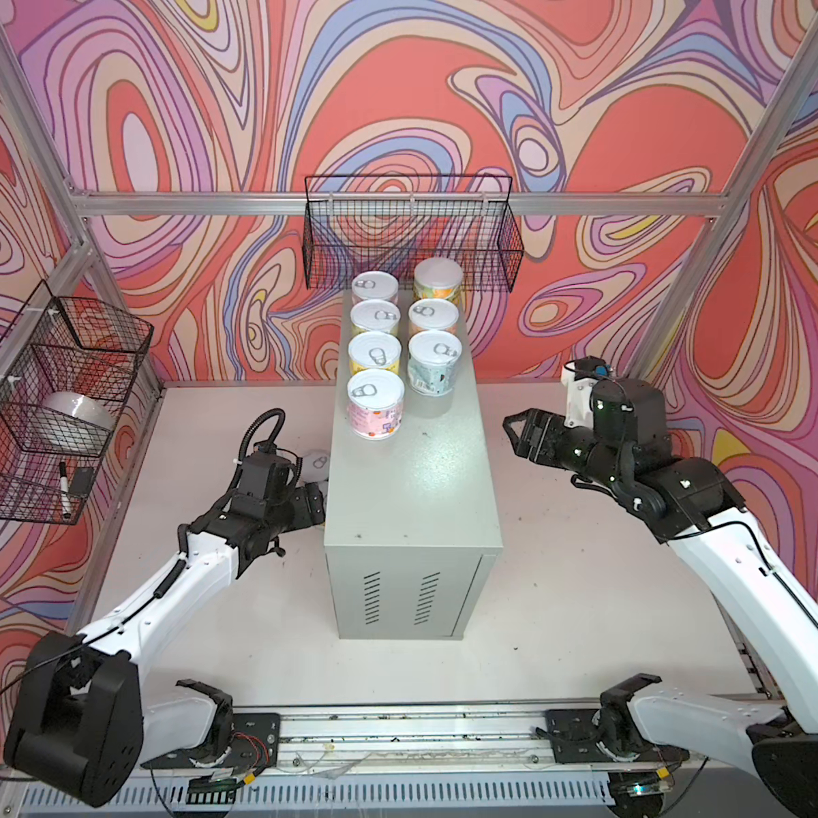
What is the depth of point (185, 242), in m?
0.995
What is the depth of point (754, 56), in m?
0.776
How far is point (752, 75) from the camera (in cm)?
79.4
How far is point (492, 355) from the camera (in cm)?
122.6
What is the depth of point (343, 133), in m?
0.860
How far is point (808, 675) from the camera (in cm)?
40.1
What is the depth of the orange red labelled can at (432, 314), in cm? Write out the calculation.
Endpoints: (407, 314), (457, 314)
Real size ≈ 7.6 cm
Size in the image = 457 − 407 = 50 px
Focal length ≈ 500 px
Distance from the camera = focal length × real size / size in the image = 500 × 7.6 / 50 = 76.0 cm
